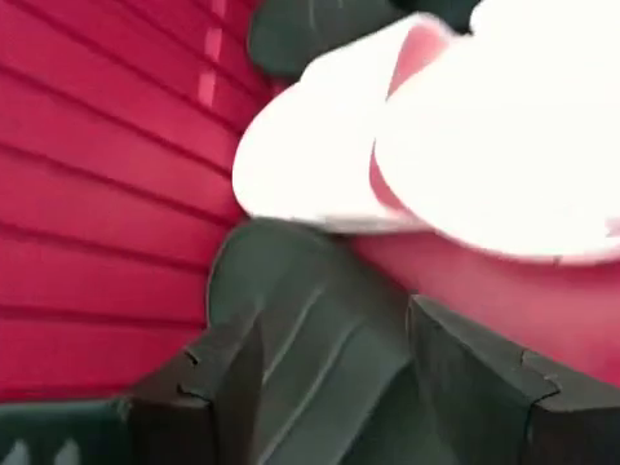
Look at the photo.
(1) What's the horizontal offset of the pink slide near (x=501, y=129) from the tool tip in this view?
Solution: That's 0.059m to the right.
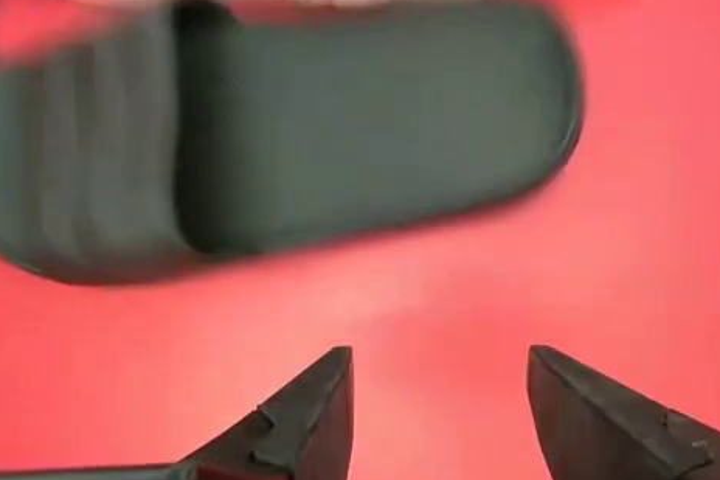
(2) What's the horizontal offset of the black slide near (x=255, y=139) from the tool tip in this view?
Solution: That's 0.064m to the left.
